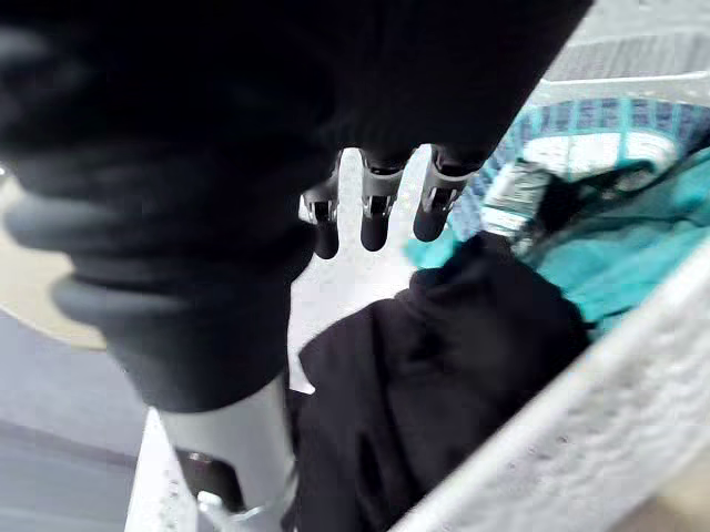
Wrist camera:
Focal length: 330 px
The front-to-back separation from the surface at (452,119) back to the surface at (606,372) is 2.3 cm.
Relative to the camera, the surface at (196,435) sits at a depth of 6.8 cm.
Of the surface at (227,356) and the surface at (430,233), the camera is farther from the surface at (430,233).
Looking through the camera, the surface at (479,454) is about 10.6 cm away.
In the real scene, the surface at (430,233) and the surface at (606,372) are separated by 8.9 cm, point to point.
